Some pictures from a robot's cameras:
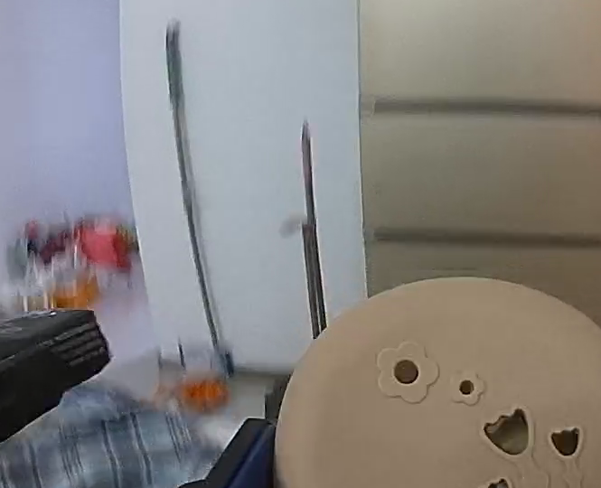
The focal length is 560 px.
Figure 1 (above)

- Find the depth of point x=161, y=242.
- approximately 1.88 meters
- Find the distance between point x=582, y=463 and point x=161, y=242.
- approximately 1.87 meters
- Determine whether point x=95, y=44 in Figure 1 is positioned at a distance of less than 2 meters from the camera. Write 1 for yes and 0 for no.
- 0
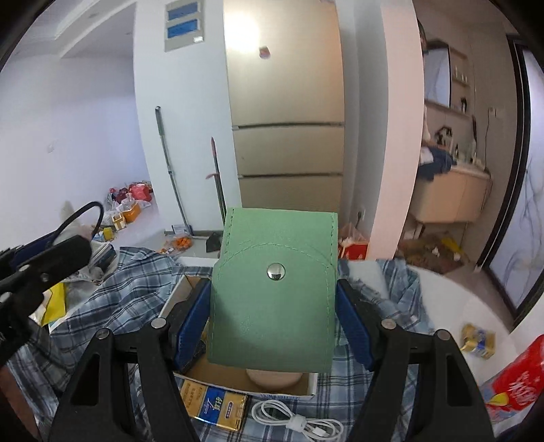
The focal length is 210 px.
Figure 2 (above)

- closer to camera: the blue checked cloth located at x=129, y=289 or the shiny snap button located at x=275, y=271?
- the shiny snap button
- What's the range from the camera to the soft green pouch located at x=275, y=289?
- approximately 0.11 meters
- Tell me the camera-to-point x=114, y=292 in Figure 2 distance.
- approximately 0.33 meters
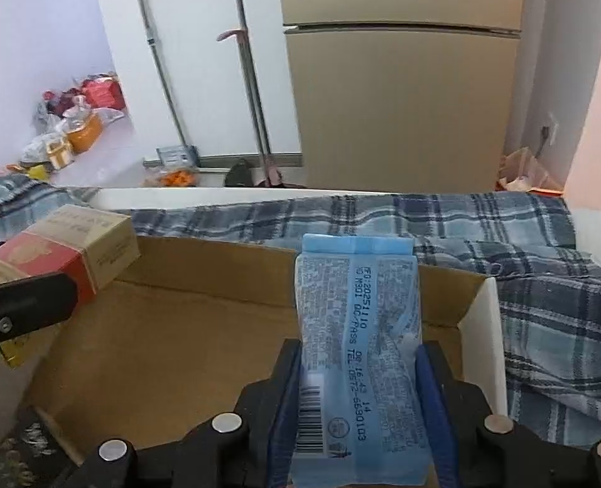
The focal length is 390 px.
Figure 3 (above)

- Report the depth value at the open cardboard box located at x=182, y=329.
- approximately 0.19 meters
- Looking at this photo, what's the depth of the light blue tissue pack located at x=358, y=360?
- approximately 0.11 meters
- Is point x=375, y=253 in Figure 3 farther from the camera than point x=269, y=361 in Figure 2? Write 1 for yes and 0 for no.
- 1
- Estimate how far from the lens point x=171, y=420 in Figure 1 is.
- approximately 0.49 meters
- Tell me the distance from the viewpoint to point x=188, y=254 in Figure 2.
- approximately 1.63 meters
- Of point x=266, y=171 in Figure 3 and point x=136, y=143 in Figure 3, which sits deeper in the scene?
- point x=136, y=143 in Figure 3
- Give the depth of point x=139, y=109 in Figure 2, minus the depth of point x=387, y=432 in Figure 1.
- 1.14 meters
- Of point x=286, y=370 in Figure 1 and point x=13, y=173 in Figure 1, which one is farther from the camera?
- point x=13, y=173 in Figure 1
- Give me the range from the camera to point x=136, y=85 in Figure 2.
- approximately 1.12 meters
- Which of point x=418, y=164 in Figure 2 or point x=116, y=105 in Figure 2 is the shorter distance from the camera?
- point x=418, y=164 in Figure 2
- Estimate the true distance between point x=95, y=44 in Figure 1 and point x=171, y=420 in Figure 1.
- approximately 3.26 meters
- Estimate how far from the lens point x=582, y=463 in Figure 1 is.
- approximately 0.09 meters
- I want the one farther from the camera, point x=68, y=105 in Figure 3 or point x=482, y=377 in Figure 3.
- point x=68, y=105 in Figure 3
